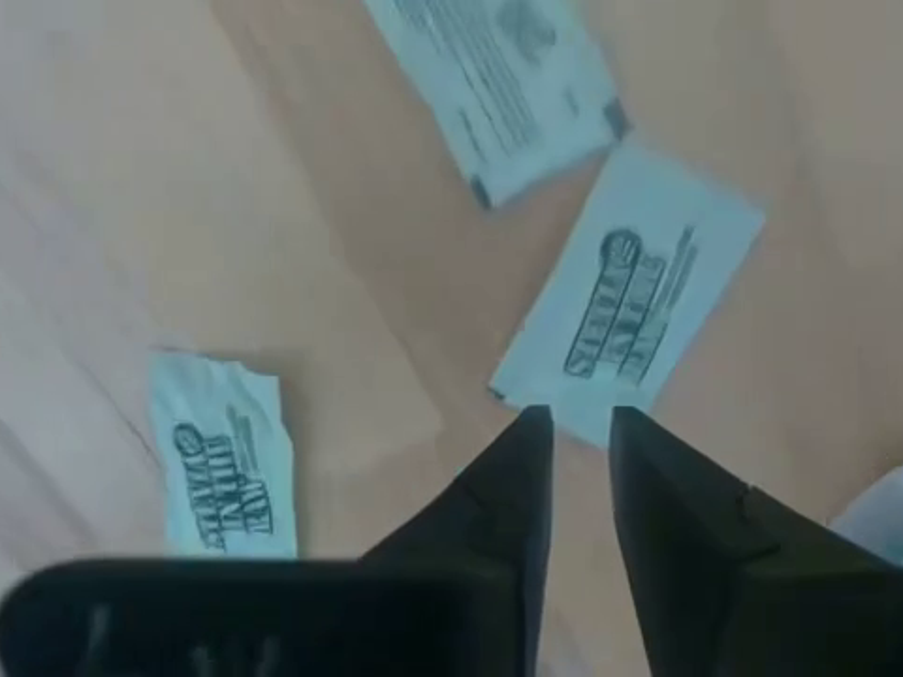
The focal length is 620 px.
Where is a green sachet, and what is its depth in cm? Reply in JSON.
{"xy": [224, 463], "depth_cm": 13.9}
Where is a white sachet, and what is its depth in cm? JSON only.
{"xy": [634, 299], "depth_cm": 12.6}
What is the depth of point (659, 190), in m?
0.119
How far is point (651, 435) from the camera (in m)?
0.088
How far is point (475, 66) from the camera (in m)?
0.113
